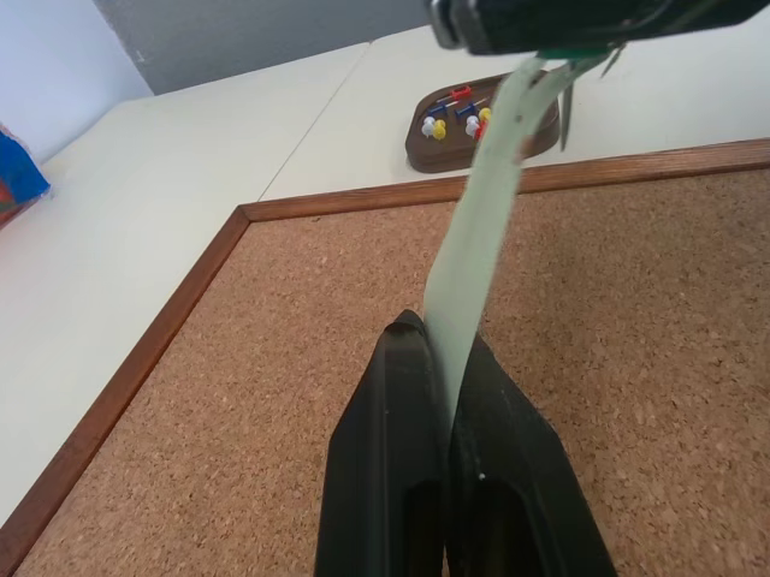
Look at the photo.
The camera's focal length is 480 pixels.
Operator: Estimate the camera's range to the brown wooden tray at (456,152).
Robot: About 10.8in.
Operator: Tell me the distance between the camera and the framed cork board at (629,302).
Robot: About 6.0in.
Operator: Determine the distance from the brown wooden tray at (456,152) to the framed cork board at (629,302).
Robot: About 6.0in.
